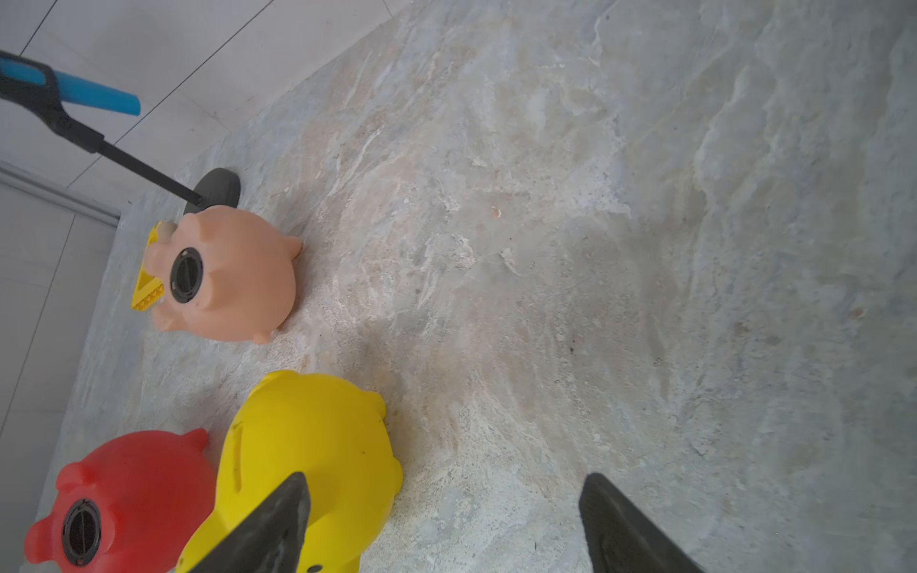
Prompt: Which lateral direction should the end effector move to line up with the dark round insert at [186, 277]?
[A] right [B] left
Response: [B] left

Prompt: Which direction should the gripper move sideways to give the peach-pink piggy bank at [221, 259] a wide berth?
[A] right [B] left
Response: [A] right

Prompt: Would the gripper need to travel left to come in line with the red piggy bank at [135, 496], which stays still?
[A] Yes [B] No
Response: [A] Yes

